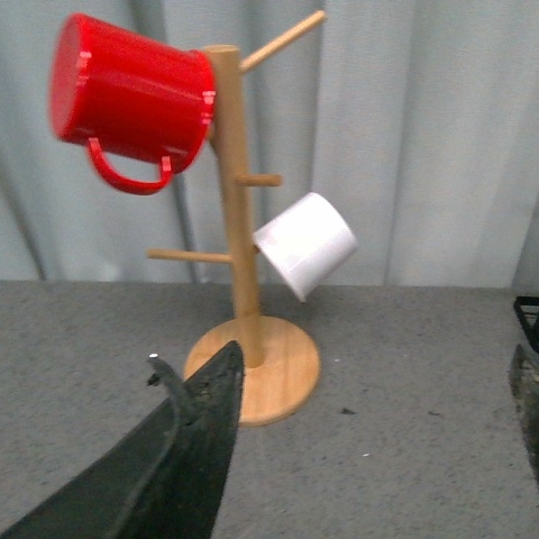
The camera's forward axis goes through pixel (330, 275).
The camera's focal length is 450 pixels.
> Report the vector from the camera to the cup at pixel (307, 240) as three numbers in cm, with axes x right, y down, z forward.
(-1.8, -2.8, 35.4)
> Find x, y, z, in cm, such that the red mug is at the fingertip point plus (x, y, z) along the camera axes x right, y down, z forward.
(-11.3, -11.1, 12.7)
